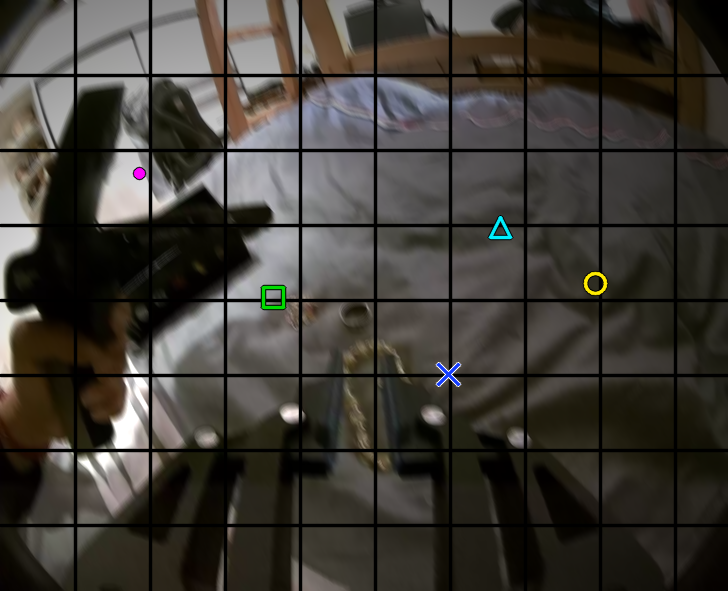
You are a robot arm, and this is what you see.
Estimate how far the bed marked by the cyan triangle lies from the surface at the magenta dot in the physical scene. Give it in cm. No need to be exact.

227 cm.

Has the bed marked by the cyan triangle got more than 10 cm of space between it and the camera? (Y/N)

Y.

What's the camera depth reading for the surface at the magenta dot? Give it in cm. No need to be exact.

141 cm.

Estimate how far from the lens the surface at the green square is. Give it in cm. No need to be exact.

23 cm.

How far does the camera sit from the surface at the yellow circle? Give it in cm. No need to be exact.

14 cm.

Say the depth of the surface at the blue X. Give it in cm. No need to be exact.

14 cm.

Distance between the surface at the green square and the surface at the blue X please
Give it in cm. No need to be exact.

15 cm.

